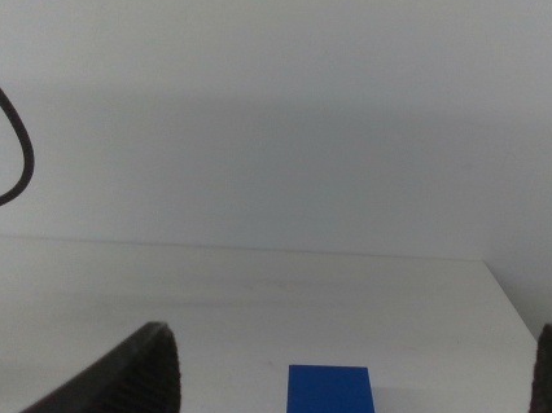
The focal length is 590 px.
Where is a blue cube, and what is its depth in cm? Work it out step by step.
Pixel: (331, 408)
Edges: (288, 401), (372, 401)
Size in pixels = 372 − 288 = 84 px
Physical size ≈ 4.9 cm
Depth = focal length × physical size / size in pixels = 590 × 4.9 / 84 = 34.4 cm
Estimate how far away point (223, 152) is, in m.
0.638
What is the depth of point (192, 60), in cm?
60.5
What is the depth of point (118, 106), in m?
0.619
